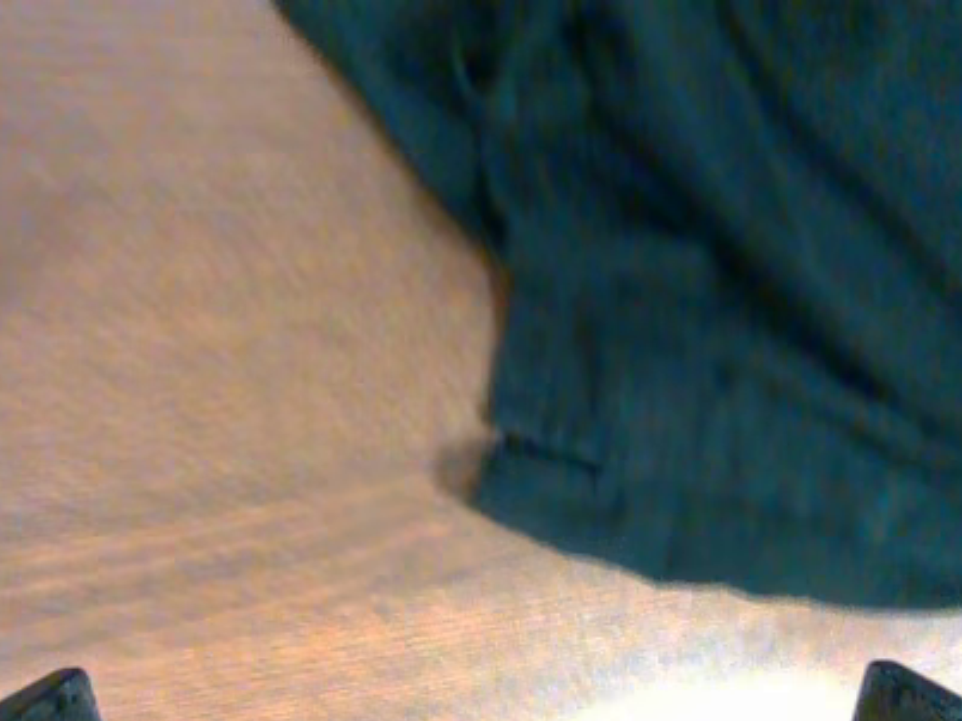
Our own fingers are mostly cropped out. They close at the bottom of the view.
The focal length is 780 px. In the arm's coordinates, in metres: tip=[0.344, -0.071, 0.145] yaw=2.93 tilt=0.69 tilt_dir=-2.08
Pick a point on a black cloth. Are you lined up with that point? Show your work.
Black cloth: pixel (855, 216)
Where the gripper would land if lowered vertically: (358, 634)
Gap right in the image ≈ 0.201 m
Gap up in the image ≈ 0.172 m
Image right, in the arm's axes = (cos(yaw), sin(yaw)) = (cos(2.93), sin(2.93)) = (-0.978, 0.210)
Image up, in the arm's axes = (-sin(yaw), cos(yaw)) = (-0.210, -0.978)
Move = gap right · image right + gap up · image up = 0.201 · (-0.978, 0.210) + 0.172 · (-0.210, -0.978) = (-0.233, -0.126) m
New position = tip + move = (0.344, -0.071) + (-0.233, -0.126) = (0.111, -0.197) m
Distance to move = √((-0.233)² + (-0.126)²) = 0.265 m
Lined up (within 0.02 m)? 0.265 ≥ 0.02, so no
